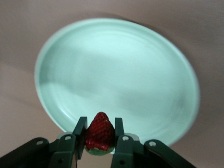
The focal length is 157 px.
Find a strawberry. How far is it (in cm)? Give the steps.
Pixel: (100, 135)
Opposite edges: (100, 112), (100, 155)
Span in the image = 155 - 112 = 43 px
Real span ~ 3.8 cm
Depth = focal length * real span / span in the image = 157 * 3.8 / 43 = 13.9 cm
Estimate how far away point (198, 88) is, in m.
0.188
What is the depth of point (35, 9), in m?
0.186
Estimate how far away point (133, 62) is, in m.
0.187
